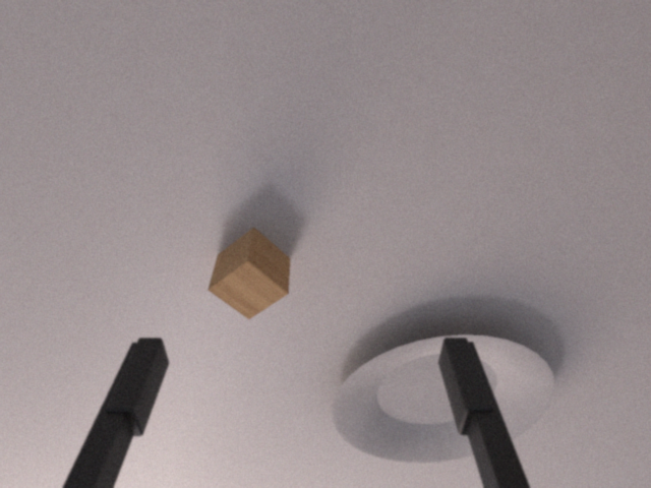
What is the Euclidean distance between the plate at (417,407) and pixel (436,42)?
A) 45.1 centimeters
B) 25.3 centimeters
B
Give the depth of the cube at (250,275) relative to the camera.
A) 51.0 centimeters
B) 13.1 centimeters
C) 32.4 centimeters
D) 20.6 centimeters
D
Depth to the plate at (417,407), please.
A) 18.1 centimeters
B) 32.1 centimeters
B
